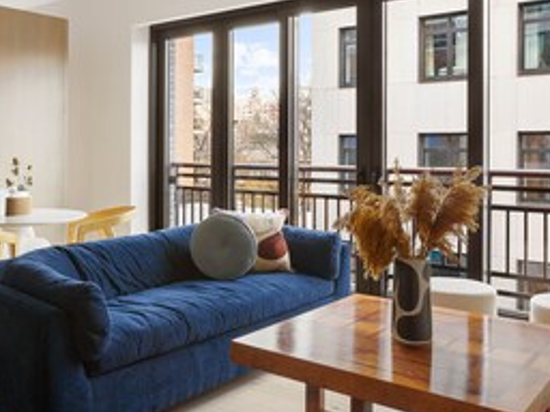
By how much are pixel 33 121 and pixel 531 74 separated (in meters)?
4.05

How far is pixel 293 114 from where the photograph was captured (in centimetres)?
496

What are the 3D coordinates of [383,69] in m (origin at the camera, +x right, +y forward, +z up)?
(0.74, 4.46, 0.96)

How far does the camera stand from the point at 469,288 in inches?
135

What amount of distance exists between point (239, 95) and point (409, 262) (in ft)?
10.9

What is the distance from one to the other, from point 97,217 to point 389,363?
2.63 meters

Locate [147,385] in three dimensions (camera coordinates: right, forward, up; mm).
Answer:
(-529, 2596, -725)

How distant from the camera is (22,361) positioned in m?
2.34

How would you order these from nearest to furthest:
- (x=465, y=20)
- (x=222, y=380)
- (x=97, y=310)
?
(x=97, y=310) < (x=222, y=380) < (x=465, y=20)

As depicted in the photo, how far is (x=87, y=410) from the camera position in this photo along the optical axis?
2.34m

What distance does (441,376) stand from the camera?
6.48 ft

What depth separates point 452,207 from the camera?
2.21 metres

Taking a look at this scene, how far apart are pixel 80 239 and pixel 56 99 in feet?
6.75

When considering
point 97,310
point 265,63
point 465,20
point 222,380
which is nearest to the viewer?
point 97,310

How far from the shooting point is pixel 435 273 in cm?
435

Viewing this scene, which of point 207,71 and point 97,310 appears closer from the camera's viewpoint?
point 97,310

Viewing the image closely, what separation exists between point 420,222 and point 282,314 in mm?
1334

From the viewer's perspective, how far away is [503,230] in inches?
170

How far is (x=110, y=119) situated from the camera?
19.3ft

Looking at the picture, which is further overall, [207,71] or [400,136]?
[207,71]

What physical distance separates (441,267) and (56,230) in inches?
126

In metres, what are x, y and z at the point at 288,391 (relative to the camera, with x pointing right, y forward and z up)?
(0.05, 3.12, -0.88)

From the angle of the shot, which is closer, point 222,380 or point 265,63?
point 222,380
